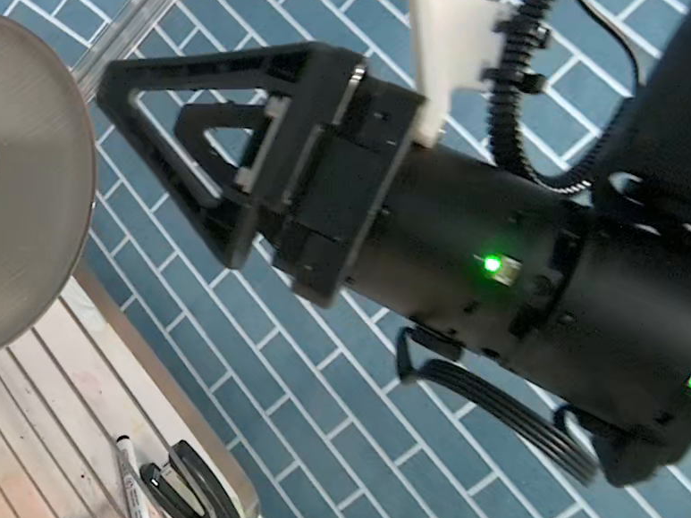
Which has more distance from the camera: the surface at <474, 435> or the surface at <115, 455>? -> The surface at <474, 435>
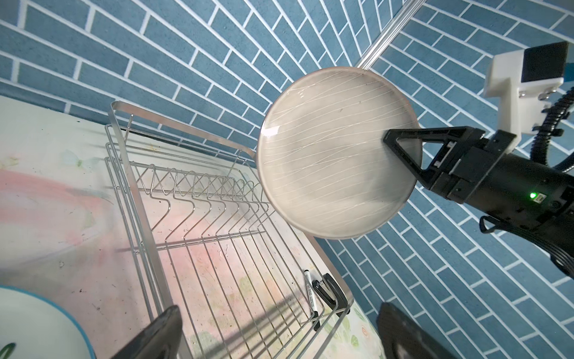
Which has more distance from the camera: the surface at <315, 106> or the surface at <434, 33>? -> The surface at <434, 33>
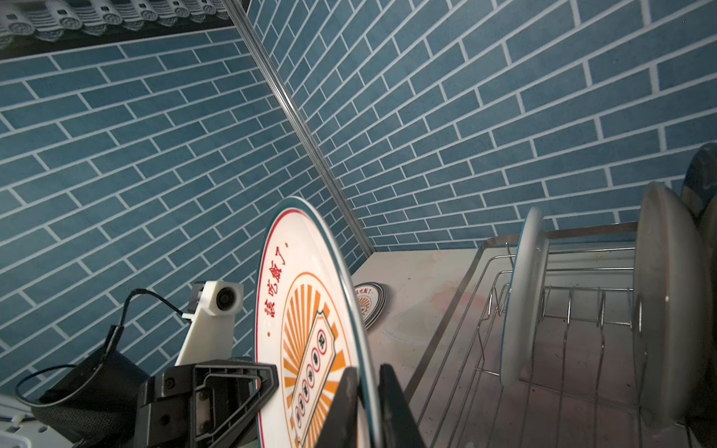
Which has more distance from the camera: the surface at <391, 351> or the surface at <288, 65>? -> The surface at <288, 65>
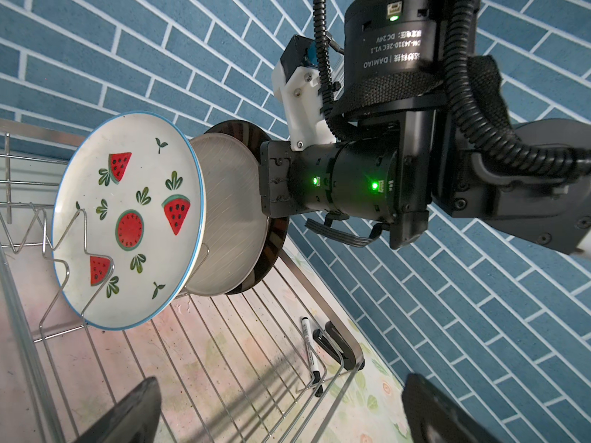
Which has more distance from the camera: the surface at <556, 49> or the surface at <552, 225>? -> The surface at <556, 49>
